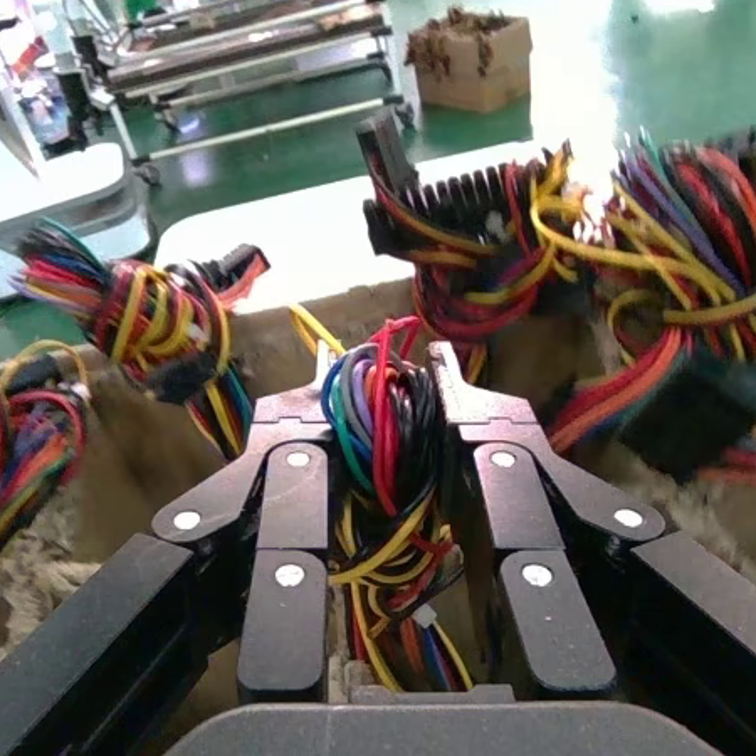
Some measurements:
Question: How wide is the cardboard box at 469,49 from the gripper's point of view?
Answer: Maybe 0.47 meters.

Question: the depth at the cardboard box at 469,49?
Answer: It's roughly 2.77 meters from the lens.

